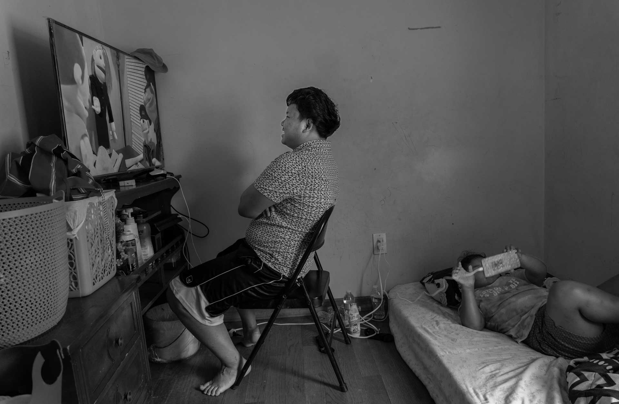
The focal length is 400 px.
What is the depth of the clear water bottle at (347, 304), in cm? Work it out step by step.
Endpoints: (348, 291), (348, 327)
Physical size ≈ 20.7 cm
Size in the image = 327 - 291 = 36 px
Distance from the camera = focal length × physical size / size in the image = 400 × 20.7 / 36 = 230.0 cm
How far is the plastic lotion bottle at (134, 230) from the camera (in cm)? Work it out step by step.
Endpoints: (129, 213), (139, 266)
Physical size ≈ 21.6 cm
Size in the image = √((139 - 129)² + (266 - 213)²) = 54 px
Distance from the camera = focal length × physical size / size in the image = 400 × 21.6 / 54 = 160.0 cm
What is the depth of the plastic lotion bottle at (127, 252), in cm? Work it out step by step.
Endpoints: (127, 231), (128, 274)
Physical size ≈ 17.0 cm
Size in the image = √((128 - 127)² + (274 - 231)²) = 43 px
Distance from the camera = focal length × physical size / size in the image = 400 × 17.0 / 43 = 158.1 cm
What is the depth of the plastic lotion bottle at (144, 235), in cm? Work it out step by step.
Endpoints: (141, 214), (149, 258)
Physical size ≈ 19.9 cm
Size in the image = √((149 - 141)² + (258 - 214)²) = 45 px
Distance from the camera = focal length × physical size / size in the image = 400 × 19.9 / 45 = 176.9 cm
